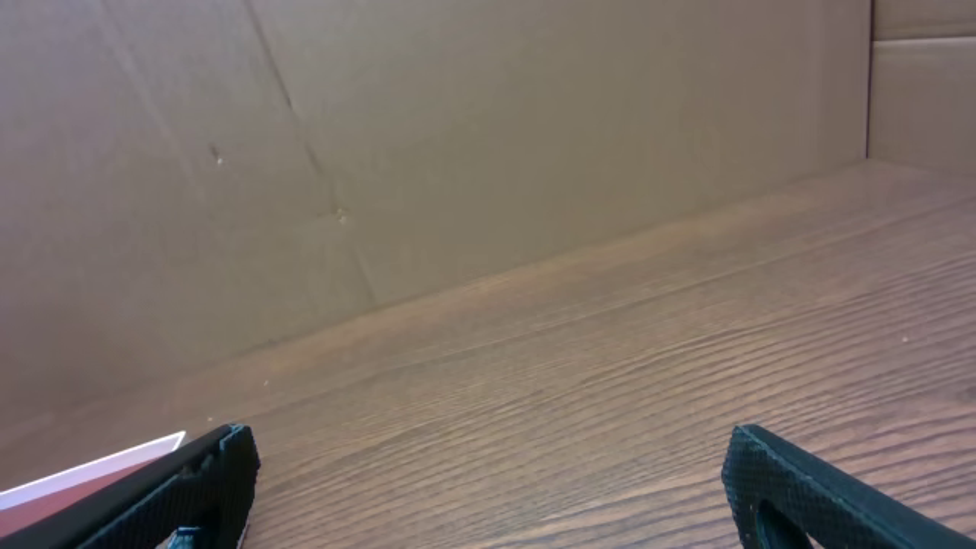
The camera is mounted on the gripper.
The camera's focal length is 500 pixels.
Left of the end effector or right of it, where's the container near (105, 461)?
left
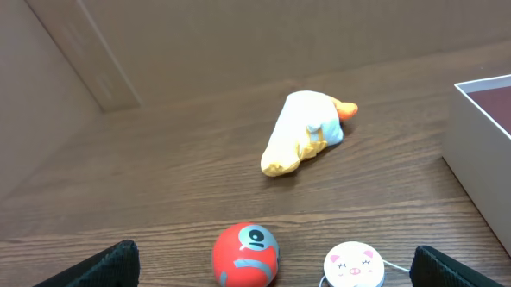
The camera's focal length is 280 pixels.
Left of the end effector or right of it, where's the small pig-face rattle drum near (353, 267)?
right
